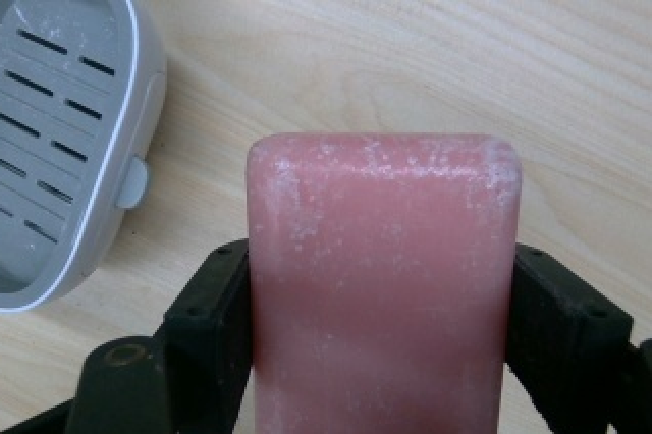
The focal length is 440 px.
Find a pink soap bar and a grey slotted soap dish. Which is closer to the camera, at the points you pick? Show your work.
Pink soap bar: pixel (382, 210), depth ≈ 7.8 cm
Grey slotted soap dish: pixel (37, 102), depth ≈ 16.8 cm
Compare the depths: 7.8 < 16.8
Answer: pink soap bar
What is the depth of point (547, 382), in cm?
7.7
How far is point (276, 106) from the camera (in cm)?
19.8
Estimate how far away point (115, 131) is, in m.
0.143
